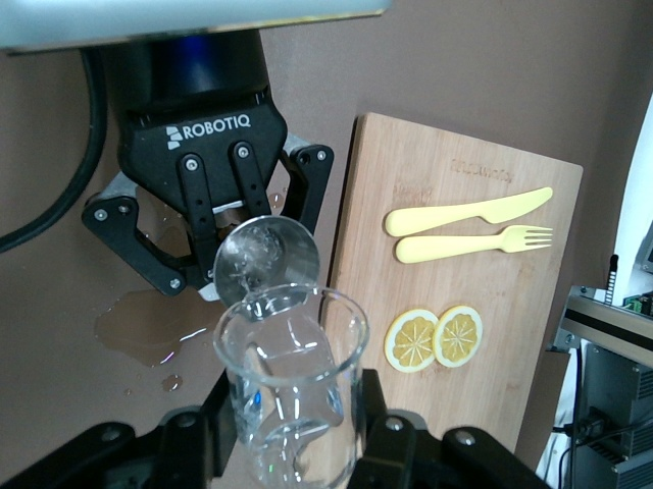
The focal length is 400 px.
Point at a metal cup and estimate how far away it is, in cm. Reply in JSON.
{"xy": [268, 260], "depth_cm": 17.2}
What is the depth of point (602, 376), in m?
0.446
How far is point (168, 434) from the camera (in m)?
0.108
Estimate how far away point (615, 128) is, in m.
0.404
